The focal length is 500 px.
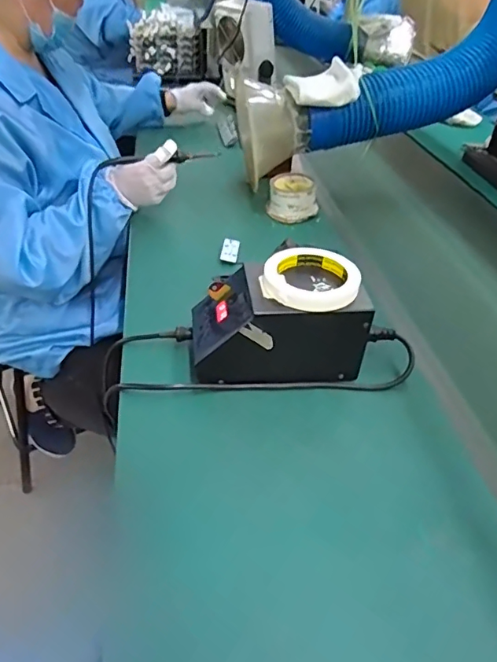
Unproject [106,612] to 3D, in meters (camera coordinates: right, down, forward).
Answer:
(-0.135, 0.268, 0.474)

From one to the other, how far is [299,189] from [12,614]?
1.192 meters

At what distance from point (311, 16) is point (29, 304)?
1.305 meters

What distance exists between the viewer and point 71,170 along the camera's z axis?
82.2cm

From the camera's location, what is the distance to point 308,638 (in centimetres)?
44.8

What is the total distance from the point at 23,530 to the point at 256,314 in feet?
3.656

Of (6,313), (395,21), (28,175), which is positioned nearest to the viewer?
(28,175)

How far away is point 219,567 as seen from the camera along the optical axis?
49.5cm

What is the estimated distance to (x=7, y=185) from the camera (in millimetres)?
720

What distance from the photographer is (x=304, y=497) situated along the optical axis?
0.511 m

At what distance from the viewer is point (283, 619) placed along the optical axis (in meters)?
0.464

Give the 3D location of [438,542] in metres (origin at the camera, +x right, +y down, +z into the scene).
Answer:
(0.168, 0.188, 0.441)

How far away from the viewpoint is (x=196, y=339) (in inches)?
22.39

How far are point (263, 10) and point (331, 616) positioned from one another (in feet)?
4.306

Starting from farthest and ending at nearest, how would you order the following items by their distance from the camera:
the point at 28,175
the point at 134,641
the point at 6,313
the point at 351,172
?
1. the point at 351,172
2. the point at 6,313
3. the point at 28,175
4. the point at 134,641

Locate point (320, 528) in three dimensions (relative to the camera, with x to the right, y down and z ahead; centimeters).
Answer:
(7.1, 19.6, 49.4)

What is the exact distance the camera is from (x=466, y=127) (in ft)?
4.842

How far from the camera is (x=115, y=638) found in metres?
0.466

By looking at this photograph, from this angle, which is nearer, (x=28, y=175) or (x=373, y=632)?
(x=373, y=632)

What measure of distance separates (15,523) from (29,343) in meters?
0.612

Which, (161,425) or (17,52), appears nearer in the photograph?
(161,425)

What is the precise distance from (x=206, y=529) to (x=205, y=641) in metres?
0.097

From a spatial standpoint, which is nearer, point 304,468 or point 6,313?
point 304,468
